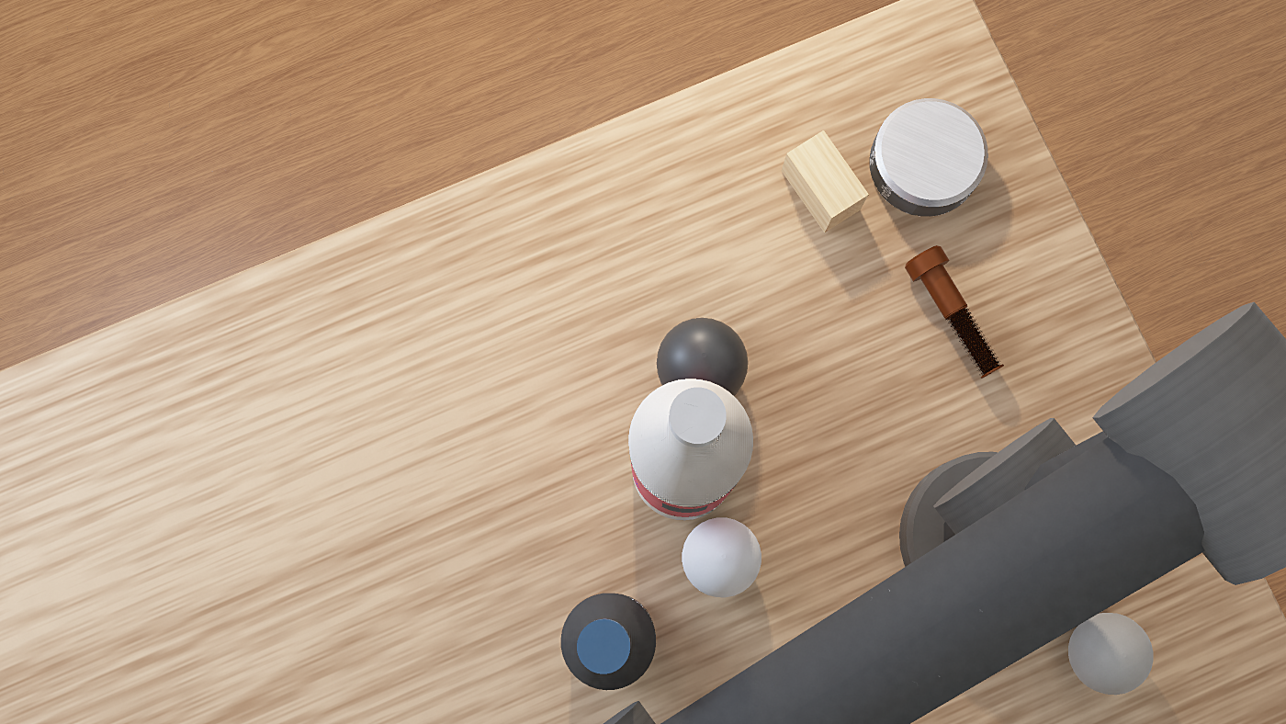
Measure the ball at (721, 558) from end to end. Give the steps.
Real size: about 5.5 cm
Opposite edges: (721, 517), (721, 596)
Size in the image = 596 - 517 = 79 px
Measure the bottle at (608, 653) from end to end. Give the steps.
Real size: about 5.8 cm
Opposite edges: (608, 593), (608, 689)
Size in the image = 689 - 593 = 96 px
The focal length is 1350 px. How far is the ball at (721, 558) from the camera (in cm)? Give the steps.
Depth = focal length * real size / size in the image = 1350 * 5.5 / 79 = 94.0 cm
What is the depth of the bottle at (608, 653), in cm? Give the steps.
Depth = focal length * real size / size in the image = 1350 * 5.8 / 96 = 81.6 cm
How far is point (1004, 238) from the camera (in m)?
1.035
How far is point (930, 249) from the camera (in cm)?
100.3
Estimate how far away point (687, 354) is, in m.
0.955
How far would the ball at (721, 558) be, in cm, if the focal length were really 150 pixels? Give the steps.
Depth = focal length * real size / size in the image = 150 * 5.5 / 79 = 10.4 cm
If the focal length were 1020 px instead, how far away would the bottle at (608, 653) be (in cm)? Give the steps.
Depth = focal length * real size / size in the image = 1020 * 5.8 / 96 = 61.6 cm
